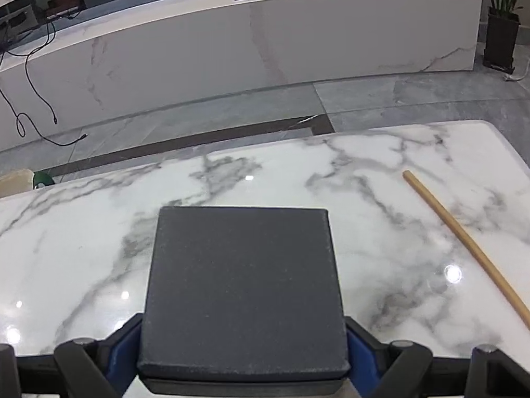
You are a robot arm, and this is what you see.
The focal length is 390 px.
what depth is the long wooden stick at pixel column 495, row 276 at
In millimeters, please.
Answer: 219 mm
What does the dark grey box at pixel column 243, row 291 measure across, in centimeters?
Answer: 6.3 cm
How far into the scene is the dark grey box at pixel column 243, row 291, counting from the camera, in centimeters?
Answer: 12.5 cm
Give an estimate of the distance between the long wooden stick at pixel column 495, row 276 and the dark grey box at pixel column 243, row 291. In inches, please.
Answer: 7.6 in
